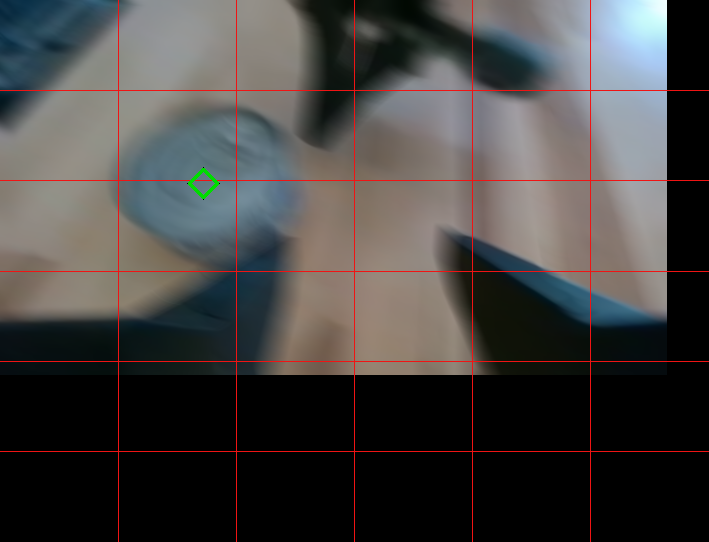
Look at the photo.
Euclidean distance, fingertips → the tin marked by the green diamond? Approximately 10 centimetres.
